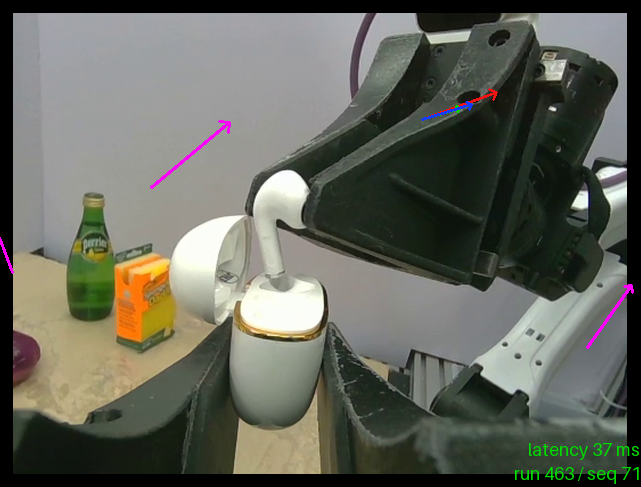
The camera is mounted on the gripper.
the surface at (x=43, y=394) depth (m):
0.487
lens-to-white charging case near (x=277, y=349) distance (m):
0.108
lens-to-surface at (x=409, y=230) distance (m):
0.150
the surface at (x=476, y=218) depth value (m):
0.163
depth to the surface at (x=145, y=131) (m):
0.741
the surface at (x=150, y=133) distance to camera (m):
0.739
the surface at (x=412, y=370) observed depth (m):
0.722
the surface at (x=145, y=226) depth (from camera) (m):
0.790
